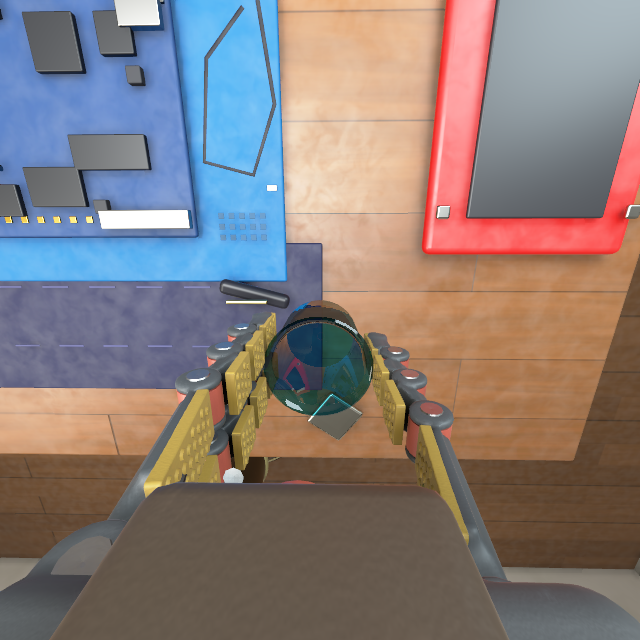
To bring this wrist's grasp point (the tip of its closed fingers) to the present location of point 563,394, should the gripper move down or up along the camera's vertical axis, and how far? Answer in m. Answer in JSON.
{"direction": "down", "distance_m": 0.134}

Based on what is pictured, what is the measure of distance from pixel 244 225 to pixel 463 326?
0.453 meters

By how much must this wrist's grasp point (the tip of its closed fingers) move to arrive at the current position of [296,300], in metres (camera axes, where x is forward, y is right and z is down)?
(0.397, -0.044, -0.059)

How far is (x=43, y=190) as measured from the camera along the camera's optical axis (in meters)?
0.485

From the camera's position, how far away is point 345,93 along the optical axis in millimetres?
469

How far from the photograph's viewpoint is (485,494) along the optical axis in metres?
1.688

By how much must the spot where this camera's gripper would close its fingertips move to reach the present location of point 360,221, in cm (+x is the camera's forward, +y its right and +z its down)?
(36.0, 7.2, -19.7)

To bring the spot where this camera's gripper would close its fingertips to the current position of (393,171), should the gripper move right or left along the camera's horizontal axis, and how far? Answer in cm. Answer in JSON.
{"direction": "right", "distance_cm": 12.4}

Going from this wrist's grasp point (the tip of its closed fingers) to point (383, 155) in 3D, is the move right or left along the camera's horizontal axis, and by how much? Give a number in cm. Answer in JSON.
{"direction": "right", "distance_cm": 10.6}

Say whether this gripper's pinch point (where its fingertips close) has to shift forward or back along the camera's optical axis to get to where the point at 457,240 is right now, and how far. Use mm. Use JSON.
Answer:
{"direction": "forward", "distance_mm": 340}

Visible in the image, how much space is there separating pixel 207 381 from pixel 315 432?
24.12 inches

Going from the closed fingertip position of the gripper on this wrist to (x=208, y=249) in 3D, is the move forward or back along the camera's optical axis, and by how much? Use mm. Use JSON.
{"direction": "forward", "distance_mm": 367}

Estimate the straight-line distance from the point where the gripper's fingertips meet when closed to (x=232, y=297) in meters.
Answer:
0.436

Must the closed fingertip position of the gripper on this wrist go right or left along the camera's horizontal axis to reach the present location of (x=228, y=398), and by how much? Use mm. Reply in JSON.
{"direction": "left", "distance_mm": 33}

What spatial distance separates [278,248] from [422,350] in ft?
1.133

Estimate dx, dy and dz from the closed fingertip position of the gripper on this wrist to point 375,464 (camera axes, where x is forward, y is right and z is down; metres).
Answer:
(1.470, 0.305, 0.772)

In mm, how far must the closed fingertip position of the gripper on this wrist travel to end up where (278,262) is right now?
400

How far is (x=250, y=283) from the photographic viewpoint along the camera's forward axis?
556 millimetres

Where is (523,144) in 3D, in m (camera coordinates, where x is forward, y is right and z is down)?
(0.451, 0.308, -0.266)

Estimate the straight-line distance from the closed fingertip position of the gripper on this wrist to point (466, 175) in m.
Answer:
0.464
